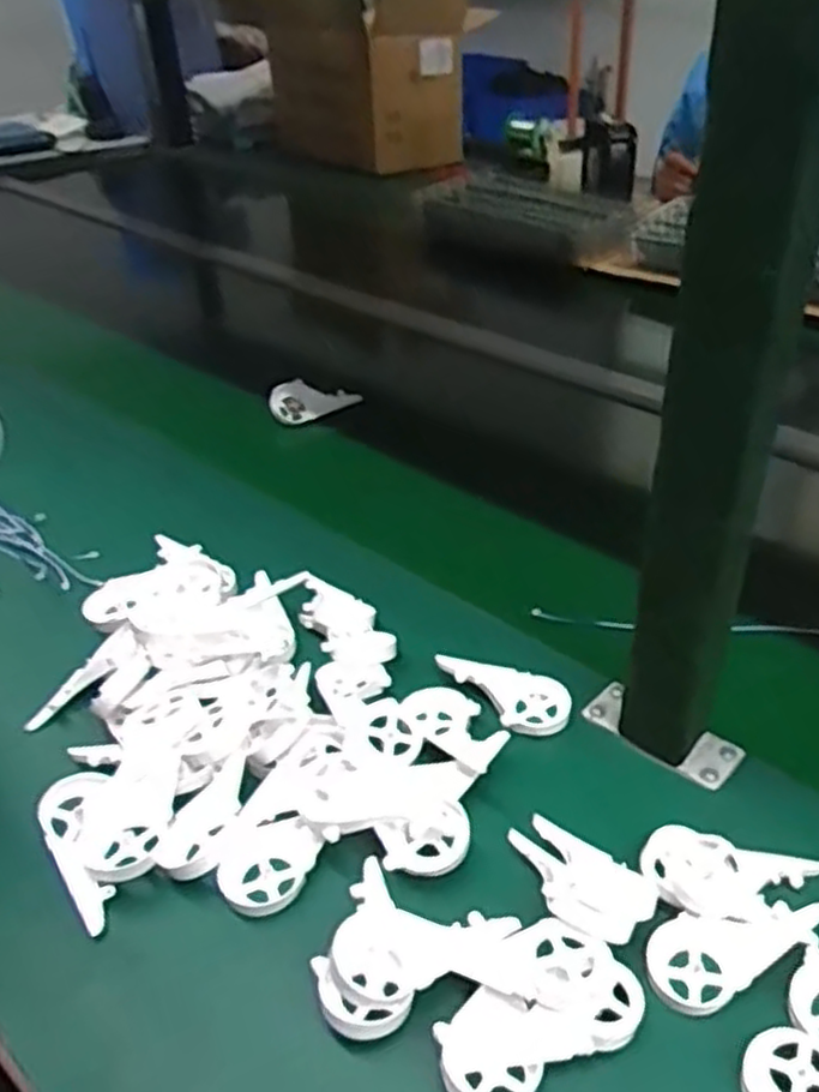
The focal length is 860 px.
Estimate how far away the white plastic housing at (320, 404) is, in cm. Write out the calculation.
Endpoints: (273, 386), (358, 405)
Actual size ≈ 9.3 cm
Size in the image = √((358 - 273)² + (405 - 386)²) = 87 px
Distance from the camera = focal length × actual size / size in the image = 860 × 9.3 / 87 = 91.9 cm
